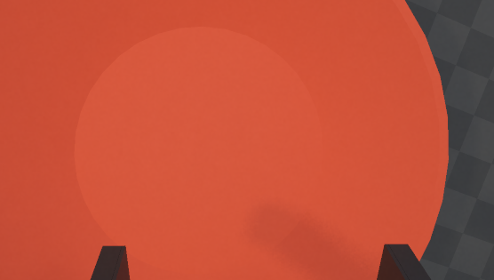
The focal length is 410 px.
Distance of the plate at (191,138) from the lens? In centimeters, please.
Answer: Roughly 13.7 cm.
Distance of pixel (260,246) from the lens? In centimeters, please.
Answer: Roughly 14.6 cm.
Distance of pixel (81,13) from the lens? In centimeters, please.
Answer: Roughly 11.8 cm.
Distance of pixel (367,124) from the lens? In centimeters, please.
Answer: Roughly 14.1 cm.
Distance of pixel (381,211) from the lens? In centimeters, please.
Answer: Roughly 14.0 cm.
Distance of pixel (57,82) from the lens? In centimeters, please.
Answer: Roughly 12.2 cm.
